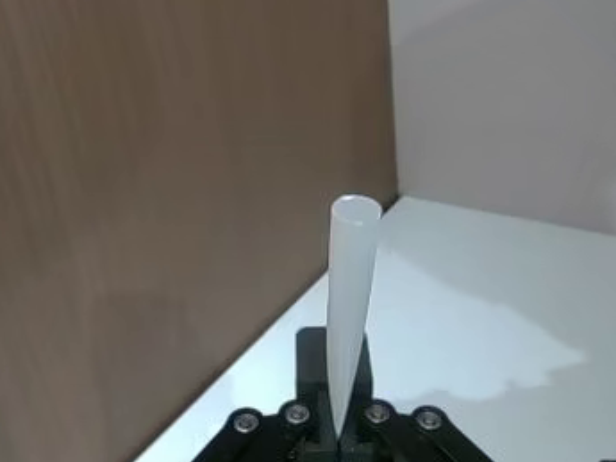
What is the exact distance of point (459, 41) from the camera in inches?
28.64

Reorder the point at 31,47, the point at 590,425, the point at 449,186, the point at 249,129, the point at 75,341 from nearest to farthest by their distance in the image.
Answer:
1. the point at 31,47
2. the point at 75,341
3. the point at 590,425
4. the point at 249,129
5. the point at 449,186

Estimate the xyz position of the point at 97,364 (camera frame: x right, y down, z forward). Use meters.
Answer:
(-0.149, 0.094, 0.501)

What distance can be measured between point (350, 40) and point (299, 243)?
0.216m

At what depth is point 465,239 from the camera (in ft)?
2.571

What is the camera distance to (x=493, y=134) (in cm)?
76.1

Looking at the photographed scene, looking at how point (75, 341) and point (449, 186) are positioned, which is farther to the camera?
point (449, 186)

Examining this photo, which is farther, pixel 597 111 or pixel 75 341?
pixel 597 111

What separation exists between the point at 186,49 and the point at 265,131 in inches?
5.08

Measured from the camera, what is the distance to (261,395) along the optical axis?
0.596 meters

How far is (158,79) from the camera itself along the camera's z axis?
494mm

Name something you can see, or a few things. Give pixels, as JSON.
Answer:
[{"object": "straw", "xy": [352, 297]}]

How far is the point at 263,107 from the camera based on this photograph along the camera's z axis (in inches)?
24.07

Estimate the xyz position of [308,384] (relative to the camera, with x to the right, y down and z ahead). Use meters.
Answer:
(0.000, 0.036, 0.167)

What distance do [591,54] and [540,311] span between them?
0.817ft

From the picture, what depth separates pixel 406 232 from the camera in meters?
0.808

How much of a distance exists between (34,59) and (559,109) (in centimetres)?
51.3

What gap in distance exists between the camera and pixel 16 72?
1.298ft
